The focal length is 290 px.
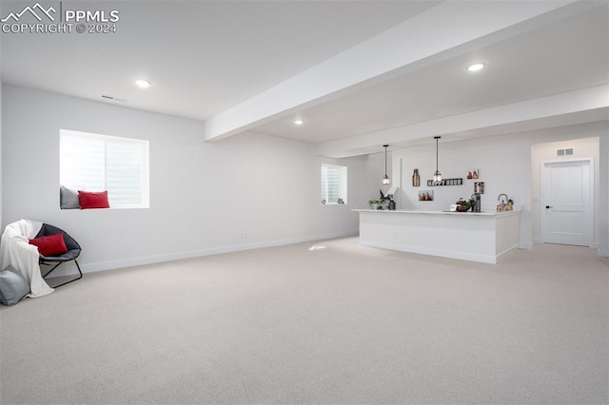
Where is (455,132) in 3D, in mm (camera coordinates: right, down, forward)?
(2695, -1250, 5168)

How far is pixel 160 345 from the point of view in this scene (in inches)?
88.1

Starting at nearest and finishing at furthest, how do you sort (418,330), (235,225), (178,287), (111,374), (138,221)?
(111,374), (418,330), (178,287), (138,221), (235,225)

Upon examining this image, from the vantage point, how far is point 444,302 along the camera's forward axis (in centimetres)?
311

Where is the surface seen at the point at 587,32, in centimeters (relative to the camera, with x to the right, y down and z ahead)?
(256, -154, 262)

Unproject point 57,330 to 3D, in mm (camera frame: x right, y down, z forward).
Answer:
(-2137, 1107, 2502)

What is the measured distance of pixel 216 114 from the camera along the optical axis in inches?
203

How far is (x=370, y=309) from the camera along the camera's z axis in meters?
2.94

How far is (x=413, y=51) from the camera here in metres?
2.46

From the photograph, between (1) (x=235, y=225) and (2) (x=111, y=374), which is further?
(1) (x=235, y=225)

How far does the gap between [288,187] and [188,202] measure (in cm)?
252

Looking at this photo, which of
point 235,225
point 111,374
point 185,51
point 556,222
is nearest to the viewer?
point 111,374

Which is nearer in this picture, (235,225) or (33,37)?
(33,37)

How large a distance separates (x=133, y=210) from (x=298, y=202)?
3725mm

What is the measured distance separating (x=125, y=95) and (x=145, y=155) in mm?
1156

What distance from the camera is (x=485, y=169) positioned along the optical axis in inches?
276

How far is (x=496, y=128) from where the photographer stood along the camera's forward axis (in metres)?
4.97

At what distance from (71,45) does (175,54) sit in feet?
3.15

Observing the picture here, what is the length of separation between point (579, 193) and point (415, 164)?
3.76 metres

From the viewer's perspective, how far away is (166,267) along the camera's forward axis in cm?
469

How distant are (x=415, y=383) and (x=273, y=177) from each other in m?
5.54

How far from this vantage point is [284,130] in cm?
633

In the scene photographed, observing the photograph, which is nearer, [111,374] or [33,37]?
[111,374]
